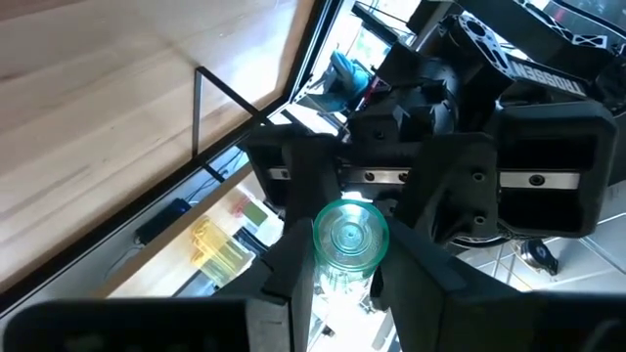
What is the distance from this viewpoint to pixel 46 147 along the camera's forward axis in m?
0.290

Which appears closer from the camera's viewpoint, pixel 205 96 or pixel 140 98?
pixel 140 98

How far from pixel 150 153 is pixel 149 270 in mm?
210

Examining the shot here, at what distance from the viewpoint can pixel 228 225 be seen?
382 millimetres

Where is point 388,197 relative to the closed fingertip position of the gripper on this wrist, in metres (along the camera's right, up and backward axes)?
(0.027, 0.007, -0.065)

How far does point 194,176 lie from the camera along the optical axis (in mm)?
549

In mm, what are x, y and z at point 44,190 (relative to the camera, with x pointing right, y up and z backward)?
(-283, -14, -323)

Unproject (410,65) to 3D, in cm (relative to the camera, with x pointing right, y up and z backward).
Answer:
(5.7, 7.0, -19.9)

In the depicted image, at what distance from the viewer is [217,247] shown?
333 mm

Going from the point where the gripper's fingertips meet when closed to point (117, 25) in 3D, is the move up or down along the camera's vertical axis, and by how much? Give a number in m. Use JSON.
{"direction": "up", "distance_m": 0.146}

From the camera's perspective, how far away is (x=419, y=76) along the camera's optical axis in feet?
0.641

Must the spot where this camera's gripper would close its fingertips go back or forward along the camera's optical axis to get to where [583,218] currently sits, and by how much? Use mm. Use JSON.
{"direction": "forward", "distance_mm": 31}

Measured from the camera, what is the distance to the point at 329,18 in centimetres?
58.8

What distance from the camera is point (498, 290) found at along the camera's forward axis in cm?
6.1

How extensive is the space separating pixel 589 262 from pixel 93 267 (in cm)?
322.1

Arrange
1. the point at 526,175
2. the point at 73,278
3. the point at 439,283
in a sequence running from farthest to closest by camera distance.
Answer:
1. the point at 73,278
2. the point at 526,175
3. the point at 439,283

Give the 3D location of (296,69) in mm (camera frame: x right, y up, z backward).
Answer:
(-46, 218, -651)

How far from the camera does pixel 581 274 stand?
2.498 m

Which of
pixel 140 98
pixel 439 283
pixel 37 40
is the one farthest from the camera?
pixel 140 98

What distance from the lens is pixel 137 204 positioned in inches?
18.94

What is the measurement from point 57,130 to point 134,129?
0.299 ft

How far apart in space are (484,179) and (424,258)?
0.088m

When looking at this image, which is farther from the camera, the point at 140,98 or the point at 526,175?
the point at 140,98

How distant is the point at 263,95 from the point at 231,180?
0.344 meters

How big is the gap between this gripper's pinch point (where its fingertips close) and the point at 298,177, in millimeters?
70

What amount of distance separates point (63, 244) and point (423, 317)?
0.503m

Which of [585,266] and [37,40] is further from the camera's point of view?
[585,266]
